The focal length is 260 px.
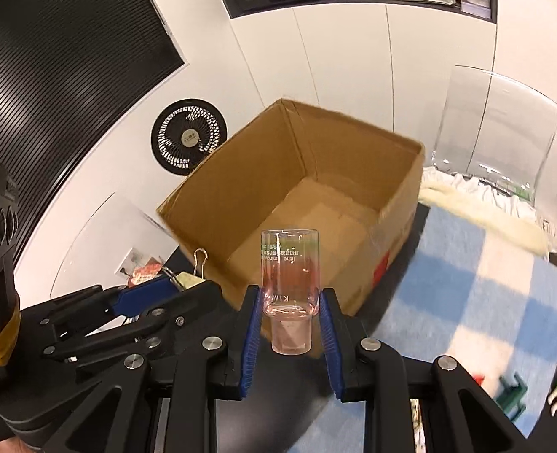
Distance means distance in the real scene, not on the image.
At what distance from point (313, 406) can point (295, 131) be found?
481 millimetres

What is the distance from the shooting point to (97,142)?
0.873 metres

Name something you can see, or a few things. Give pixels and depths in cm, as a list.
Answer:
- counter [259,411]: 35.1 cm
- pink bottle [290,282]: 11.1 cm

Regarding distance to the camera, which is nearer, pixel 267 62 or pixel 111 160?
pixel 111 160

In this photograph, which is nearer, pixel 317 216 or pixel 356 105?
pixel 317 216

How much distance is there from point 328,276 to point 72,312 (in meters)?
0.387

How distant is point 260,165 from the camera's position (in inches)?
18.25

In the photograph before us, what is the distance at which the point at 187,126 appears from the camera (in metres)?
0.660

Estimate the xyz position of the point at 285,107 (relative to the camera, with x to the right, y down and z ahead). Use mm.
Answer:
(12, -209, 424)

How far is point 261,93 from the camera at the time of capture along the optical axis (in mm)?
1462

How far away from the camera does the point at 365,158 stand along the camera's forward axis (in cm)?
38.9

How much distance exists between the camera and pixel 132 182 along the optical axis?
42.55 inches

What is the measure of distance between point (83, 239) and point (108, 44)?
814 mm

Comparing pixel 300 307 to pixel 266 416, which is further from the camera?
pixel 266 416

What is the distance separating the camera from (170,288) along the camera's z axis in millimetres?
163

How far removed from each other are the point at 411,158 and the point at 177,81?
1.168m

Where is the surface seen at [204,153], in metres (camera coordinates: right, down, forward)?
(-0.214, -0.211, 0.711)

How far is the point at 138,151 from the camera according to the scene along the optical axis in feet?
3.436
